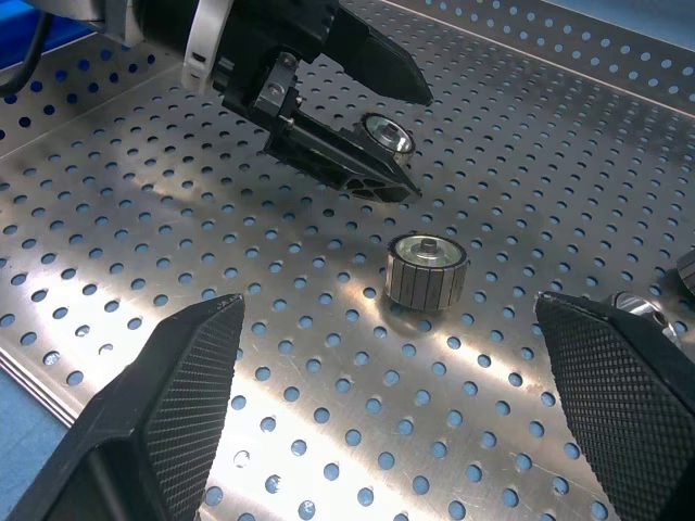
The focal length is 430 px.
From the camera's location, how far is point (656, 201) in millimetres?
297

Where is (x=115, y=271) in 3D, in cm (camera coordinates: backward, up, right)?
(-21.6, -0.5, -11.6)

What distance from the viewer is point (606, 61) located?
36.5cm

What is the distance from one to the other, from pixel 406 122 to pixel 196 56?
184 millimetres

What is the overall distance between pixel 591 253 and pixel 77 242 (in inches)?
11.58

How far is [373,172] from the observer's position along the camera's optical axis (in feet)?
0.70

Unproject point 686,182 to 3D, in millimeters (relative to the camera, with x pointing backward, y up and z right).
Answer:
(-314, 60, 257)

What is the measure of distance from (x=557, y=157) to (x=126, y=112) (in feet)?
1.01

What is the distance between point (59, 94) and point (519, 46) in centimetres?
37.9

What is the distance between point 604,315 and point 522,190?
22.7 cm

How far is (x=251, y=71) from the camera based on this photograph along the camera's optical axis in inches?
6.97

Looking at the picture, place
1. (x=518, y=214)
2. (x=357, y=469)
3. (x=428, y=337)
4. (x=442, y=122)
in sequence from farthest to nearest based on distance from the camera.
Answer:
(x=442, y=122) > (x=518, y=214) > (x=428, y=337) > (x=357, y=469)

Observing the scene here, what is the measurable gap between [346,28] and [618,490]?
20.9 centimetres

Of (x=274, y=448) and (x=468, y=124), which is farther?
(x=468, y=124)

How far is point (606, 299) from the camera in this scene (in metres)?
0.24

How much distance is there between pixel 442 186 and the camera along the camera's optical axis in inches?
10.96

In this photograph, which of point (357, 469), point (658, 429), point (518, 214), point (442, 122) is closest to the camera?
point (658, 429)

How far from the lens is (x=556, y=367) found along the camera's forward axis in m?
0.09

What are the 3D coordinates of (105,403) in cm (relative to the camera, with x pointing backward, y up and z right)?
(-6.2, -2.1, -3.5)

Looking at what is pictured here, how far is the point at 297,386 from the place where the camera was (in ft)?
0.61

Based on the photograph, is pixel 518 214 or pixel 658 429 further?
pixel 518 214

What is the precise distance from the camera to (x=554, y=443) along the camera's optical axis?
0.18 metres
